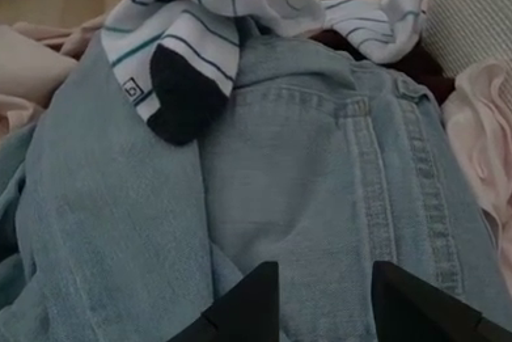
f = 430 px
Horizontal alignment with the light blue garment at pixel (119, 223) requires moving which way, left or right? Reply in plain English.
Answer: Measured against the claw, the light blue garment at pixel (119, 223) lies left.
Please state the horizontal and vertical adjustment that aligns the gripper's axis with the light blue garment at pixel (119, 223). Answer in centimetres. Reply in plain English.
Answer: To center the light blue garment at pixel (119, 223) on the tool axis, the gripper moves 8.9 cm to the left and 2.4 cm down.
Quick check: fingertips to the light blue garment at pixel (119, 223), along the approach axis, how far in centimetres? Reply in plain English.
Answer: Along where the gripper points, the separation between its tips and the light blue garment at pixel (119, 223) is 9.1 cm.
